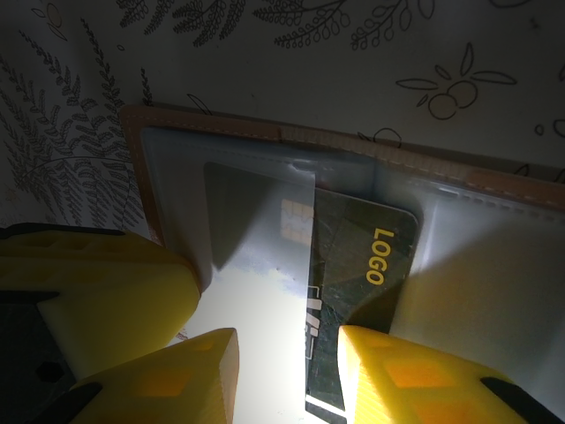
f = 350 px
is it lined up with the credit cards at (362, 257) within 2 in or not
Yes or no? Yes
